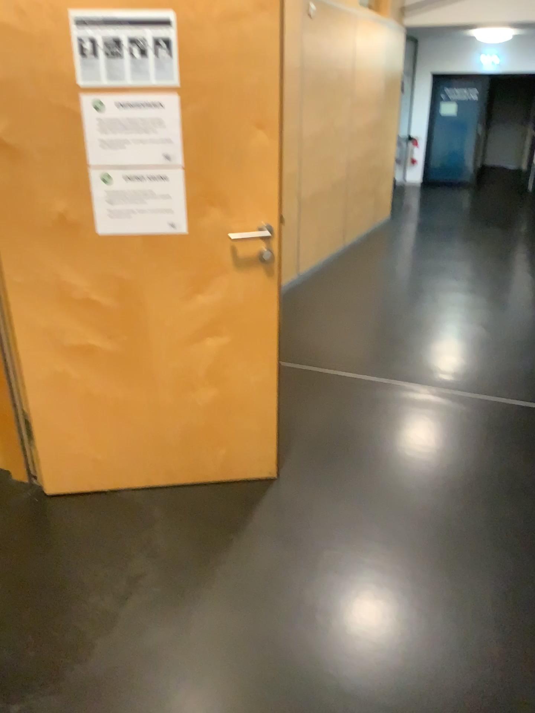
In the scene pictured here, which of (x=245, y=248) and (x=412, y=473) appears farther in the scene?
(x=412, y=473)

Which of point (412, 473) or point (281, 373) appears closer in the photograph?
point (412, 473)

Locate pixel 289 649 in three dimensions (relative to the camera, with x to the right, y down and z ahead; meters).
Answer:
(0.07, 0.86, 1.70)

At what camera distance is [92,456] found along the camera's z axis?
233 centimetres

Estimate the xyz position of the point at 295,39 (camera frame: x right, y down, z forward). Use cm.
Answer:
(22, -236, 451)

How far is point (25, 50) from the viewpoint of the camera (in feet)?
5.64

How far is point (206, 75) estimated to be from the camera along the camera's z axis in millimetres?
1792

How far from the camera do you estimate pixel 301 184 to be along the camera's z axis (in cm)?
497

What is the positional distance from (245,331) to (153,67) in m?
0.92

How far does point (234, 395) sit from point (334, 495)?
56cm

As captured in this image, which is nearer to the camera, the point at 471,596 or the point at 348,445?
the point at 471,596

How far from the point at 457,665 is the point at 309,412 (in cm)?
141

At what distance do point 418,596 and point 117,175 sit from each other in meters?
1.64

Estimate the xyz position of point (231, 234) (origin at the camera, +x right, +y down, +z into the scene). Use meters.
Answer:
(-0.12, -0.39, 2.01)

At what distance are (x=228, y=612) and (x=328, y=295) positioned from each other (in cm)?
311

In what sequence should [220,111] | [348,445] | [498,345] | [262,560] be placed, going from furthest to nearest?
1. [498,345]
2. [348,445]
3. [262,560]
4. [220,111]

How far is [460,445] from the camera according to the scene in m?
2.62

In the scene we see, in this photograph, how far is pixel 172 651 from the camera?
5.54 ft

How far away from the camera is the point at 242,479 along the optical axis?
242 centimetres

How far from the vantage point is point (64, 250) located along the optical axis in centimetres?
198

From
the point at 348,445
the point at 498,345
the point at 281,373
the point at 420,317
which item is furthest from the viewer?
the point at 420,317

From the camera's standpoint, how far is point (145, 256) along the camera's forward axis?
2016 millimetres

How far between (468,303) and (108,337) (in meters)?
3.17
